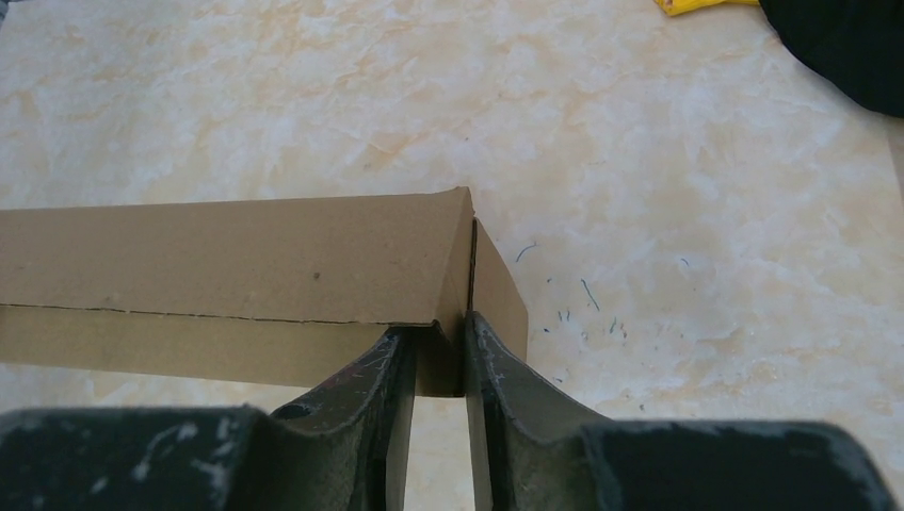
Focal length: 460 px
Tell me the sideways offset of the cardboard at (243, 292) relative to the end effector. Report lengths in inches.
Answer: My estimate is 2.5 inches to the left.
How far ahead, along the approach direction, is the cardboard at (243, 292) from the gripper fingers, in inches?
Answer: 0.3 inches ahead.
